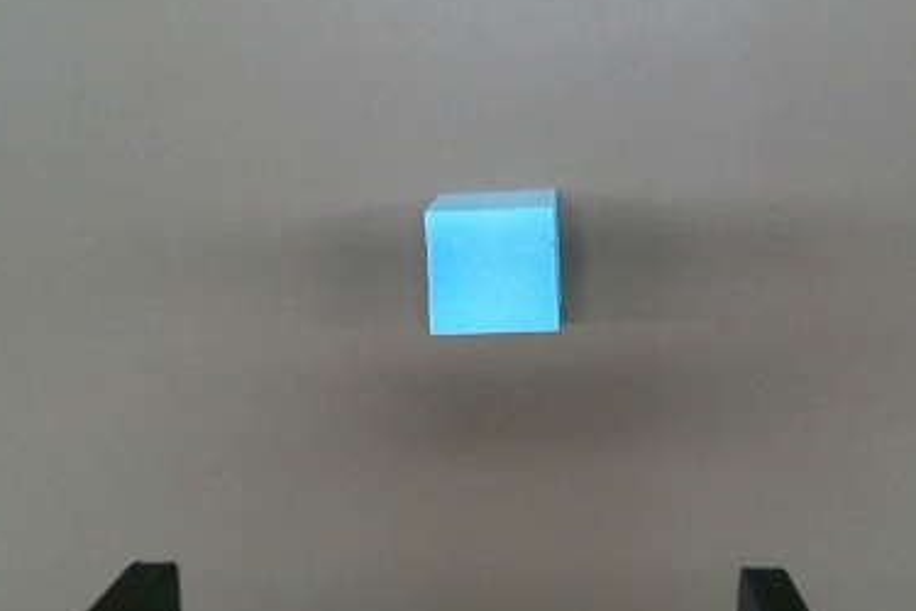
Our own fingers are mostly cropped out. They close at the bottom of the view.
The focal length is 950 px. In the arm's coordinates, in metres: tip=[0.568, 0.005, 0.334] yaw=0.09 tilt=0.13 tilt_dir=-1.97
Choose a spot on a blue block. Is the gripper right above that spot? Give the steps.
Blue block: pixel (492, 240)
Going straight down, the gripper lands at: (536, 243)
Offset right in the picture ≈ -0.021 m
Offset up in the picture ≈ 0.002 m
Picture right, in the arm's axes = (cos(yaw), sin(yaw)) = (cos(0.09), sin(0.09)) = (0.996, 0.090)
Picture up, in the arm's axes = (-sin(yaw), cos(yaw)) = (-0.090, 0.996)
Move = offset right × picture right + offset up × picture up = -0.021 × (0.996, 0.090) + 0.002 × (-0.090, 0.996) = (-0.021, 0.000) m
Goal = tip + move = (0.568, 0.005) + (-0.021, 0.000) = (0.547, 0.005) m
Length of the move = √((-0.021)² + 0.000²) = 0.021 m
Lined up (within 0.02 m)? 0.021 ≥ 0.02, so no
